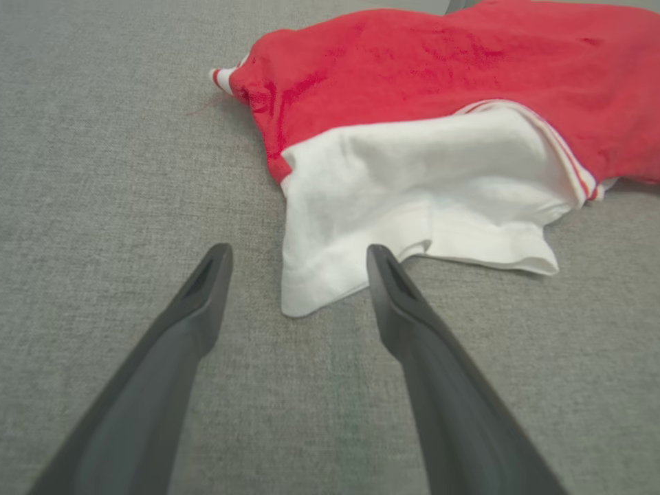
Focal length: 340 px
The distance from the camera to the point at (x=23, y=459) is 82 millimeters.
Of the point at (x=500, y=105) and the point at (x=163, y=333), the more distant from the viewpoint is the point at (x=500, y=105).
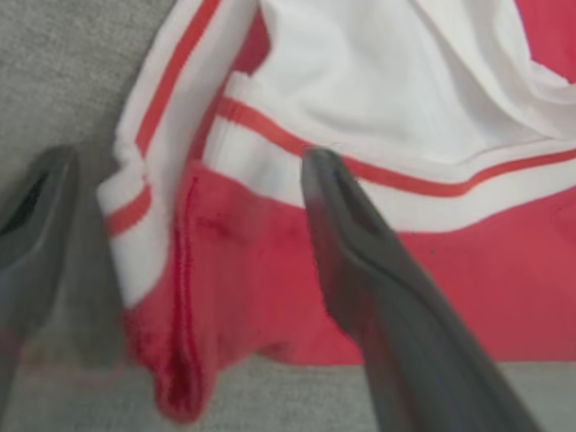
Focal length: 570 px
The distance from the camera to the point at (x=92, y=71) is 95 millimeters.
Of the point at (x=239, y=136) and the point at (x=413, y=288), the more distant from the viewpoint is the point at (x=239, y=136).
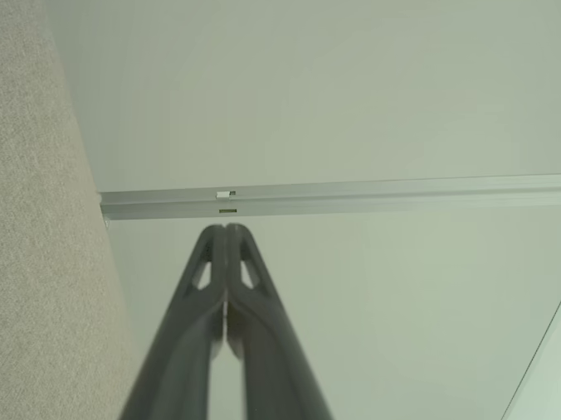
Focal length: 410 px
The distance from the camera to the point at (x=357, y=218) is 729 millimeters.
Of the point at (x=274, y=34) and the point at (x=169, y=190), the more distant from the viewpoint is the point at (x=169, y=190).
